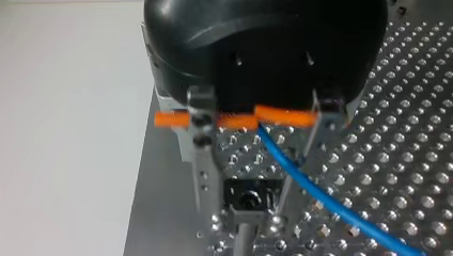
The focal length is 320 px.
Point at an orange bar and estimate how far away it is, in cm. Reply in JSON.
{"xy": [282, 116], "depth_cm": 7.1}
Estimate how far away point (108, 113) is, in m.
0.29
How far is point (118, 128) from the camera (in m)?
0.28
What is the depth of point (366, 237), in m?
0.22
